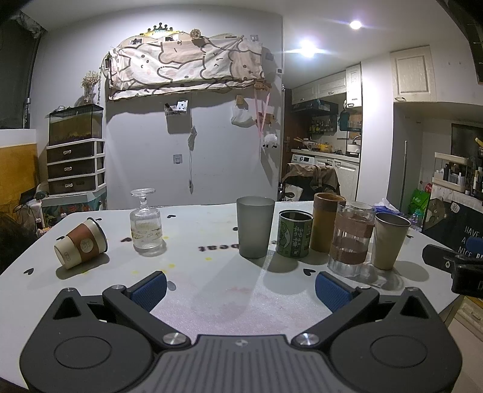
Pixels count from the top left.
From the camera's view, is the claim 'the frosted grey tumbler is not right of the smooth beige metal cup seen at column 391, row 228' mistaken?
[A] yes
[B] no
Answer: [B] no
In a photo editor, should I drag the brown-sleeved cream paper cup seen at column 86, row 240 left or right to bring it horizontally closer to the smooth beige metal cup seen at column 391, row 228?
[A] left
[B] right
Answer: [B] right
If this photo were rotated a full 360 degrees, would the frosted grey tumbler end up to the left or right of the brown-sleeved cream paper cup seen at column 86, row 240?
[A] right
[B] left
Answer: [A] right
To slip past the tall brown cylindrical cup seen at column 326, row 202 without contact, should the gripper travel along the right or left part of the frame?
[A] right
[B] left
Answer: [B] left
